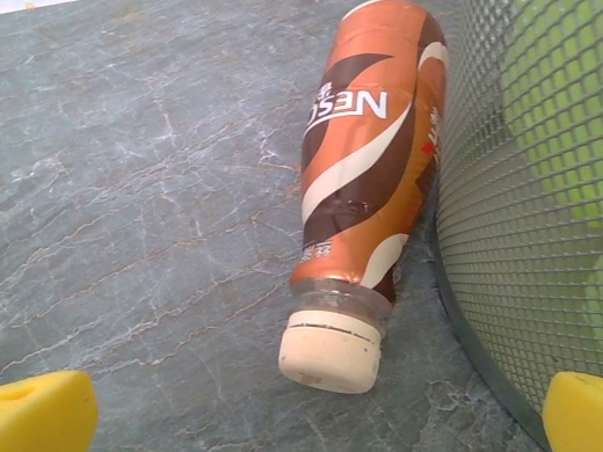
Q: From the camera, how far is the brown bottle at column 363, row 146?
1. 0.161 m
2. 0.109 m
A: 1
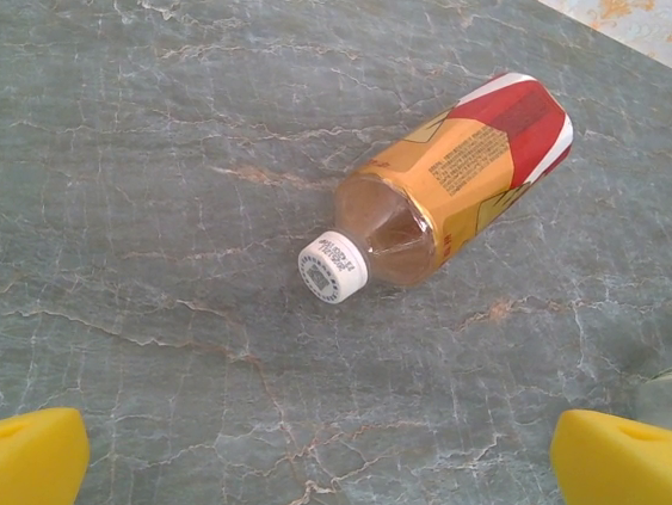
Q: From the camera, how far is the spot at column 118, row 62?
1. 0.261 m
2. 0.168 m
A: 1
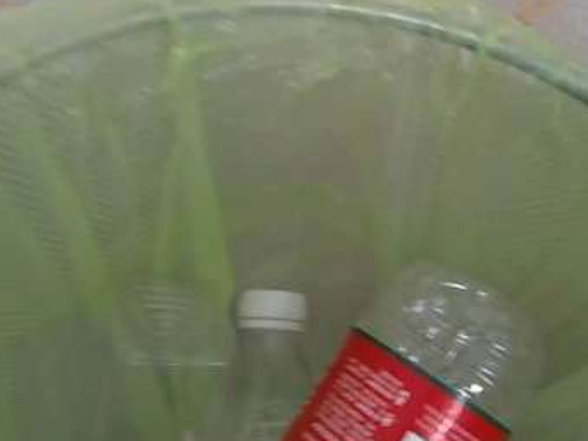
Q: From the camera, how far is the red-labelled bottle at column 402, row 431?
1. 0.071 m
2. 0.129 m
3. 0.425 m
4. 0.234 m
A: 4
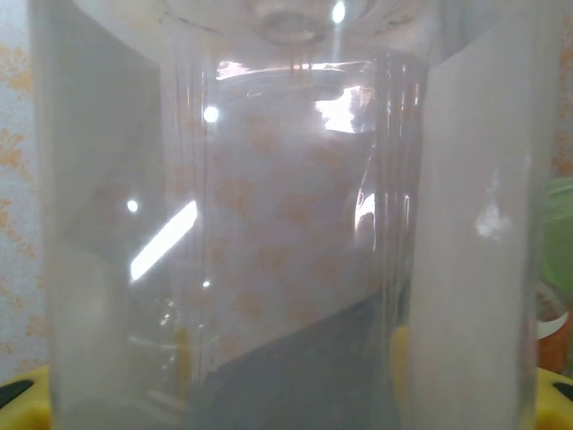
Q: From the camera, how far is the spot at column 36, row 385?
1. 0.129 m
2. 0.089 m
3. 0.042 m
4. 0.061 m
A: 4
